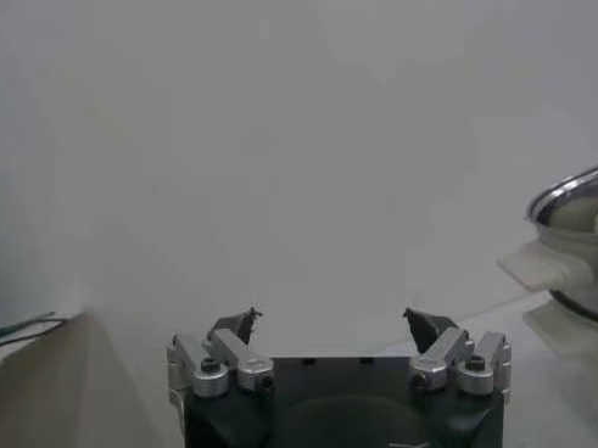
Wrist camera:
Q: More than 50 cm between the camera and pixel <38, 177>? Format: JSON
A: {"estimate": true}
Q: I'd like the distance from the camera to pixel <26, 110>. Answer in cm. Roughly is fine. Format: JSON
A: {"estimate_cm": 67}
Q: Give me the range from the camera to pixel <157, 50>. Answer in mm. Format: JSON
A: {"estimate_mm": 639}
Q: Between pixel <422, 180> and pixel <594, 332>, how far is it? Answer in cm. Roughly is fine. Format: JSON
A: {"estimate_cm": 38}
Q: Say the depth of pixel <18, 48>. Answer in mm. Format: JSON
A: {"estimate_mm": 649}
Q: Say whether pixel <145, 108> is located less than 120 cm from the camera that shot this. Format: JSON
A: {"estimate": true}
